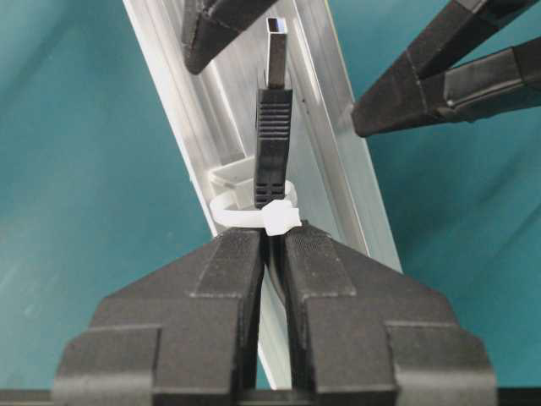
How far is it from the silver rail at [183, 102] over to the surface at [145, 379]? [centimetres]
12.3 centimetres.

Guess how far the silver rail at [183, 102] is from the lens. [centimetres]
17.8 centimetres.

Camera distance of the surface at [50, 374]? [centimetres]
21.3 centimetres.

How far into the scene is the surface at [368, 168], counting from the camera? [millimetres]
197 millimetres.

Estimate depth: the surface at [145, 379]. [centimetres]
6.8 centimetres.

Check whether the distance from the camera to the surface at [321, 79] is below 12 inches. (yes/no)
Yes.

